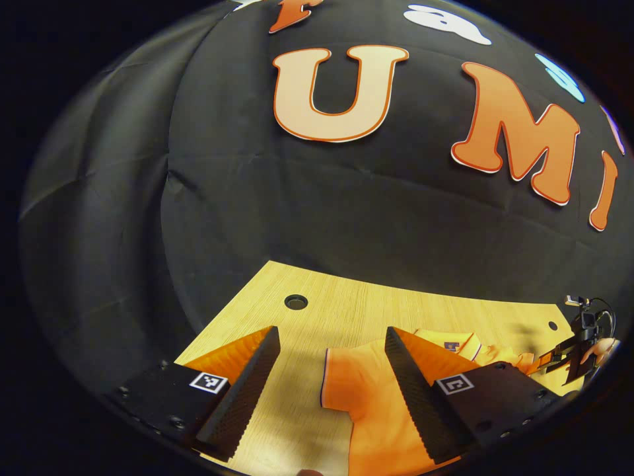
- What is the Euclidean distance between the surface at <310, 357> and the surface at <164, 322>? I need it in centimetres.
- Best guess: 59.1 centimetres.
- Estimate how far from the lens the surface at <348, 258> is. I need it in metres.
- 0.558 metres.
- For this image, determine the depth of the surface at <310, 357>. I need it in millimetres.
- 340 millimetres or so.
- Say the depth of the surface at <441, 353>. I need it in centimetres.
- I'd estimate 9.3 centimetres.
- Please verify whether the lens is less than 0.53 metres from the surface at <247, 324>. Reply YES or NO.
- YES
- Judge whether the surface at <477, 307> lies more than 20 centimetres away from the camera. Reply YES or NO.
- YES
